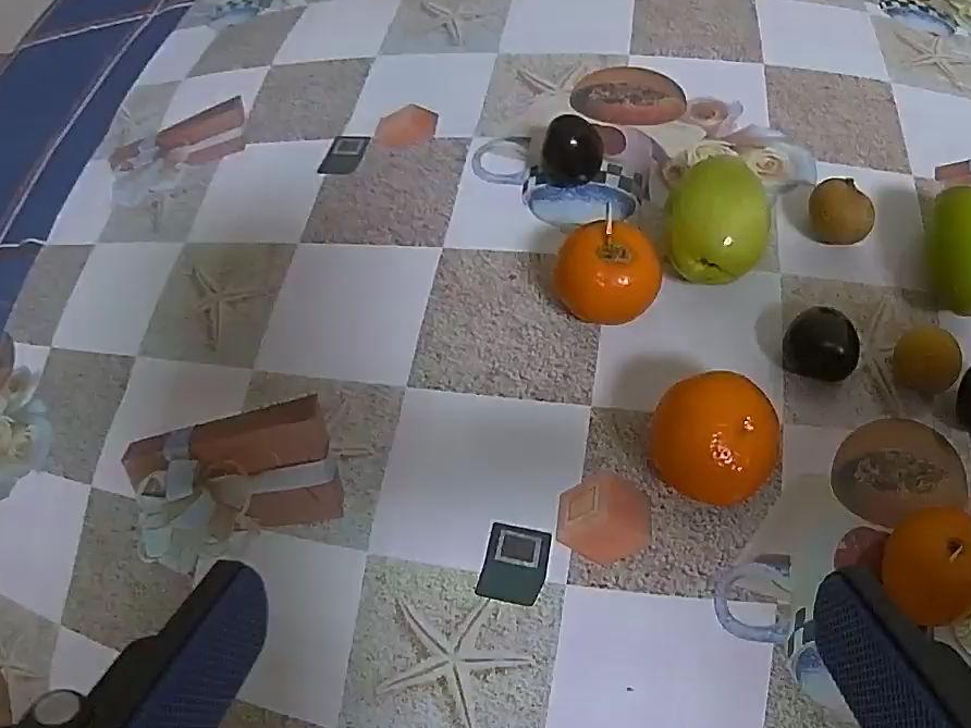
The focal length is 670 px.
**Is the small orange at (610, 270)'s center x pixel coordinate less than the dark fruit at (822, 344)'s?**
Yes

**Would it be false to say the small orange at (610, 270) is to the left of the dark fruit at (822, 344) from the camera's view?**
No

